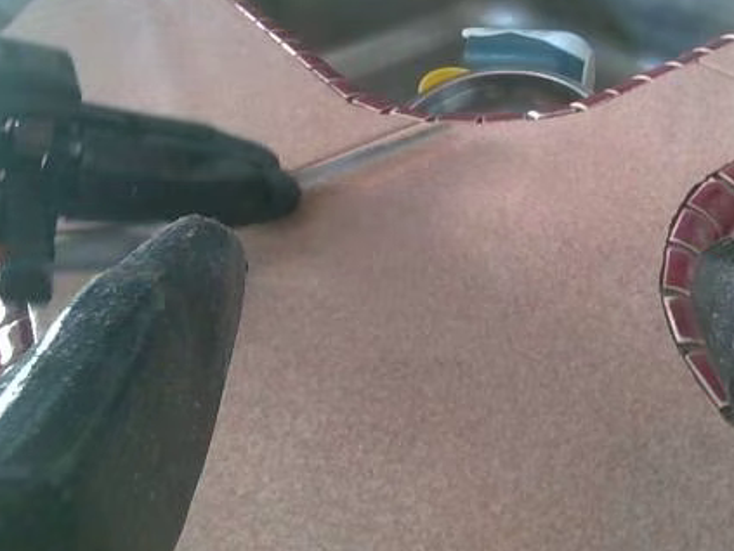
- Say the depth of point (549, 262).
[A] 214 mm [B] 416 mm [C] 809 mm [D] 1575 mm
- A
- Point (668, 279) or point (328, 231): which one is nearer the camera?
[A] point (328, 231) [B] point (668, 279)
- B
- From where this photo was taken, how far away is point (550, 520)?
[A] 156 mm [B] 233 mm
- A
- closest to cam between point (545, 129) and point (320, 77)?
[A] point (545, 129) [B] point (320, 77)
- A
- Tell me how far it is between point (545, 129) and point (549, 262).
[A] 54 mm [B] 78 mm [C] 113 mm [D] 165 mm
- B
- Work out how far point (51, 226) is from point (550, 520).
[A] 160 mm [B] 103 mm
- A
